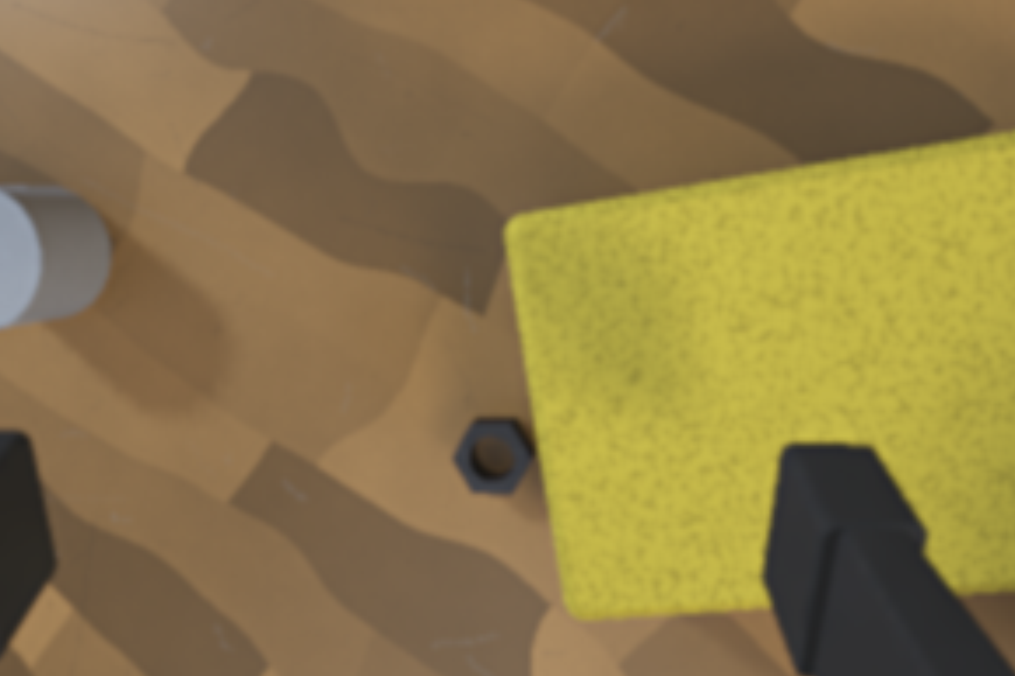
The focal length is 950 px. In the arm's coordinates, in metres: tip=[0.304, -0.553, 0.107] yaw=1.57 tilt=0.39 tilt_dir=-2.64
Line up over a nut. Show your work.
Nut: at (477, 471)
Where the gripper would land: (507, 397)
Gap right in the picture ≈ -0.005 m
Gap up in the picture ≈ -0.013 m
Picture right, in the arm's axes = (cos(yaw), sin(yaw)) = (cos(1.57), sin(1.57)) = (0.001, 1.000)
Picture up, in the arm's axes = (-sin(yaw), cos(yaw)) = (-1.000, 0.001)
Move = gap right · picture right + gap up · picture up = -0.005 · (0.001, 1.000) + (-0.013) · (-1.000, 0.001) = (0.013, -0.005) m
New position = tip + move = (0.304, -0.553) + (0.013, -0.005) = (0.317, -0.558) m
Distance to move = √(0.013² + (-0.005)²) = 0.014 m
Lined up already (within 0.02 m)? 0.014 < 0.02, so yes
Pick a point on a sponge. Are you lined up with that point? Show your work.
Sponge: at (922, 338)
Where the gripper would land: (507, 397)
Gap right in the picture ≈ 0.063 m
Gap up in the picture ≈ 0.017 m
Picture right, in the arm's axes = (cos(yaw), sin(yaw)) = (cos(1.57), sin(1.57)) = (0.001, 1.000)
Picture up, in the arm's axes = (-sin(yaw), cos(yaw)) = (-1.000, 0.001)
Move = gap right · picture right + gap up · picture up = 0.063 · (0.001, 1.000) + 0.017 · (-1.000, 0.001) = (-0.017, 0.063) m
New position = tip + move = (0.304, -0.553) + (-0.017, 0.063) = (0.287, -0.490) m
Distance to move = √((-0.017)² + 0.063²) = 0.065 m
Lined up (within 0.02 m)? 0.065 ≥ 0.02, so no
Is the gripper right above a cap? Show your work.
Cap: at (8, 253)
Where the gripper would land: (507, 397)
Gap right in the picture ≈ -0.088 m
Gap up in the picture ≈ 0.026 m
Picture right, in the arm's axes = (cos(yaw), sin(yaw)) = (cos(1.57), sin(1.57)) = (0.001, 1.000)
Picture up, in the arm's axes = (-sin(yaw), cos(yaw)) = (-1.000, 0.001)
Move = gap right · picture right + gap up · picture up = -0.088 · (0.001, 1.000) + 0.026 · (-1.000, 0.001) = (-0.026, -0.088) m
New position = tip + move = (0.304, -0.553) + (-0.026, -0.088) = (0.278, -0.641) m
Distance to move = √((-0.026)² + (-0.088)²) = 0.092 m
Lined up (within 0.02 m)? 0.092 ≥ 0.02, so no
